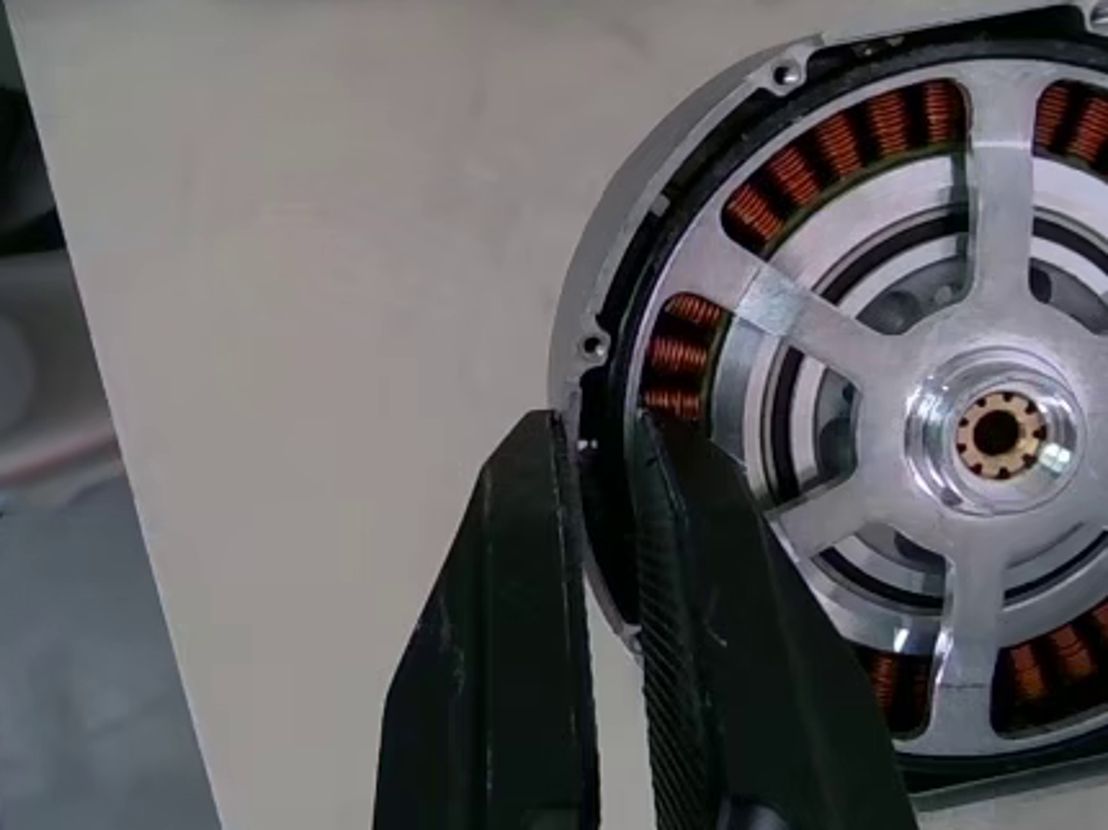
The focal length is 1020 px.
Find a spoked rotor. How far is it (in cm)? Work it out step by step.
Position in the image: (990, 429)
Edge pixels: (903, 33), (1008, 758)
Apparent span = √((1008 − 903)² + (758 − 33)²) = 733 px
Real span ≈ 6.9 cm
Depth = focal length × real span / apparent span = 1020 × 6.9 / 733 = 9.6 cm
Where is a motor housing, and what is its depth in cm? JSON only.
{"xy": [707, 228], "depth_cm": 9.4}
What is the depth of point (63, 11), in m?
0.238
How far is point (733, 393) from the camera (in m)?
0.097
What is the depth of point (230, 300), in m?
0.211
